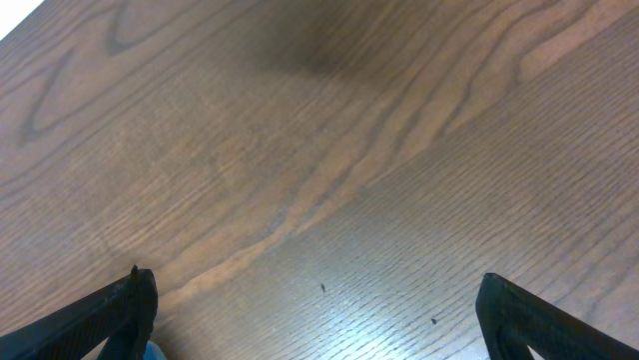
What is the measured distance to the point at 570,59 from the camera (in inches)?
9.58

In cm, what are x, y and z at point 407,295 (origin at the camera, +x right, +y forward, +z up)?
(7.5, 26.4, -9.6)

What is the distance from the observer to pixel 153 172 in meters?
0.310

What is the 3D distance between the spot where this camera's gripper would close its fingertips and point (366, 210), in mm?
181

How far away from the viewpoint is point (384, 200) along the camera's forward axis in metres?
0.268

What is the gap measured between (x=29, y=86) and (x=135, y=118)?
0.134 m

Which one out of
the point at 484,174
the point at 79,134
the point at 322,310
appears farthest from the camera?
the point at 79,134

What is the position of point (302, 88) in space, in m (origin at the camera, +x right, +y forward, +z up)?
(-0.013, 0.283, 0.078)

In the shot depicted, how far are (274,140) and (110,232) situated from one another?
190 mm

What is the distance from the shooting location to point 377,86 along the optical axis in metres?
0.271

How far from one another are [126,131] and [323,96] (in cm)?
19.8

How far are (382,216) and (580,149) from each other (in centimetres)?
15.6

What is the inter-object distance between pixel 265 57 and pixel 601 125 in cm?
27.2

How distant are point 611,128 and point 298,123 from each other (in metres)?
0.239

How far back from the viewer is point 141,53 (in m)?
0.314

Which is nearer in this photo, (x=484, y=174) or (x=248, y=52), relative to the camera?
(x=484, y=174)

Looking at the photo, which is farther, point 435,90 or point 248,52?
point 248,52

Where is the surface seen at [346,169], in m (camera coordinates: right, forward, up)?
(0.026, 0.274, 0.008)

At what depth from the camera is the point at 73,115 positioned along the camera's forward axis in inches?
12.90

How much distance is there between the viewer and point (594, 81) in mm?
240

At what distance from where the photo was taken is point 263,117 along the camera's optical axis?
290 mm

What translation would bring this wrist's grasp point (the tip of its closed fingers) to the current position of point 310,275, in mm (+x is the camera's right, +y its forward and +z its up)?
(-5, 185, -49)

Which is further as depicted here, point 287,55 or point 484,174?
point 287,55

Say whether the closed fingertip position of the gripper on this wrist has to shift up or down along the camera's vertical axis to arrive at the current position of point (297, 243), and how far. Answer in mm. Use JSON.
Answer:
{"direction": "down", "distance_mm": 22}

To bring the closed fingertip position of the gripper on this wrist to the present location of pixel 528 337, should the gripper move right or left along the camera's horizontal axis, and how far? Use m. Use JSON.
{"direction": "right", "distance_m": 0.048}

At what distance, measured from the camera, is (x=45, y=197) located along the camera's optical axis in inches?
13.11

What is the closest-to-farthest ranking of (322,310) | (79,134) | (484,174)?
(484,174) < (322,310) < (79,134)
